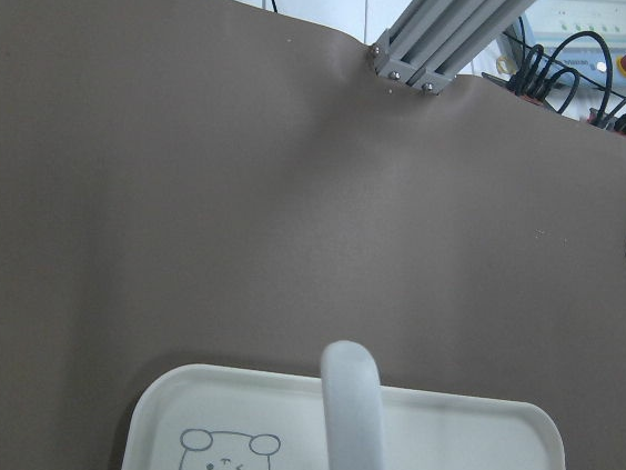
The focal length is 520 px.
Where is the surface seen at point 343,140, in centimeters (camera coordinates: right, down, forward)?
(2.4, -7.5, 40.8)

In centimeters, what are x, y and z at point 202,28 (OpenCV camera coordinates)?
(-8.3, -15.6, 39.2)

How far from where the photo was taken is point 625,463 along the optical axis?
0.412 metres

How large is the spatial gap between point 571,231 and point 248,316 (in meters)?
0.317

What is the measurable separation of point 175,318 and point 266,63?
20.9 cm

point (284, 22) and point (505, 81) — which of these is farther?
point (505, 81)

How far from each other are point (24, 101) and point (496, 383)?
38.1cm

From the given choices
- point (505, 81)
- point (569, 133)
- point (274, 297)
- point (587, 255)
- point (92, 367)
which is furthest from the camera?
point (505, 81)

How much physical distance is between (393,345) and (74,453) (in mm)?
210

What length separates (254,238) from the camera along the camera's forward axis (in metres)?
0.354

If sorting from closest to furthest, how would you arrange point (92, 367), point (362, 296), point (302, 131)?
point (92, 367), point (362, 296), point (302, 131)

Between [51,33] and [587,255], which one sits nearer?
[51,33]

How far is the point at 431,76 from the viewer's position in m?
0.428

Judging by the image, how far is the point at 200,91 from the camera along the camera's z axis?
37.5 centimetres

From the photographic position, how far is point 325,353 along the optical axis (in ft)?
0.514

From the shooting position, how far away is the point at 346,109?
0.420 meters

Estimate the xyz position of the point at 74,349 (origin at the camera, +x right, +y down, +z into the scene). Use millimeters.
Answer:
(-134, 64, 292)

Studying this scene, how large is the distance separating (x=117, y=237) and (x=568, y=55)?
24.88 inches

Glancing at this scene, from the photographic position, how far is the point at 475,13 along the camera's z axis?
14.51 inches

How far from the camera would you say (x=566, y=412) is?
1.331ft

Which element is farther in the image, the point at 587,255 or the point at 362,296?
the point at 587,255

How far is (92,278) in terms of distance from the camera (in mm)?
308

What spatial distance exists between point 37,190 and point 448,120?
330 mm
